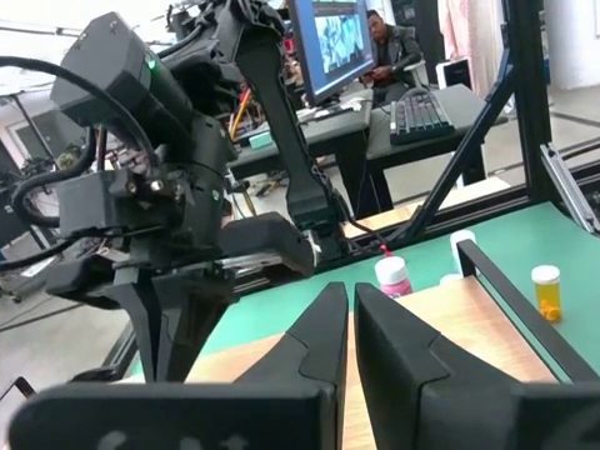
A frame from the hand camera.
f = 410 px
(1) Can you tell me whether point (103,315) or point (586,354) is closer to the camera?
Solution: point (586,354)
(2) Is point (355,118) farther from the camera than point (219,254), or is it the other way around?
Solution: point (355,118)
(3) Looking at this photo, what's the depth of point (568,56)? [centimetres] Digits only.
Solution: 356.4
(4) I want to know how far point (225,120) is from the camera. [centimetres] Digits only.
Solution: 35.0
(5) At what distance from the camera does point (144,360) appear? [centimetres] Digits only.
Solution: 25.6
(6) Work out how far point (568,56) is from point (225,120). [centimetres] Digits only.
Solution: 431.3
